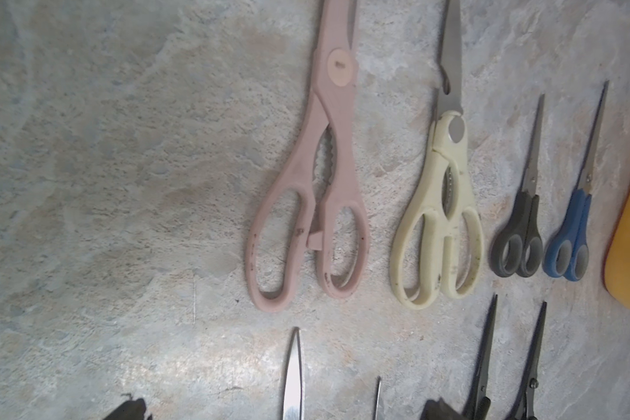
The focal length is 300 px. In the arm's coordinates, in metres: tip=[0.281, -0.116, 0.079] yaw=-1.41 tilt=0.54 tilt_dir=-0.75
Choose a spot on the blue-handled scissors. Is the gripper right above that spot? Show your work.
Blue-handled scissors: pixel (568, 253)
Spot straight below the gripper: (230, 327)
Error right in the picture ~ 0.310 m
Error up in the picture ~ 0.015 m
Picture right, in the arm's axes = (cos(yaw), sin(yaw)) = (cos(-1.41), sin(-1.41)) = (0.160, -0.987)
Picture up, in the arm's axes = (-sin(yaw), cos(yaw)) = (0.987, 0.160)
Move = error right * picture right + error up * picture up = 0.310 * (0.160, -0.987) + 0.015 * (0.987, 0.160) = (0.064, -0.304) m
Goal = tip + move = (0.281, -0.116) + (0.064, -0.304) = (0.345, -0.420) m
Distance to move = sqrt(0.064**2 + (-0.304)**2) = 0.311 m
Lined up (within 0.02 m)? 0.311 >= 0.02, so no
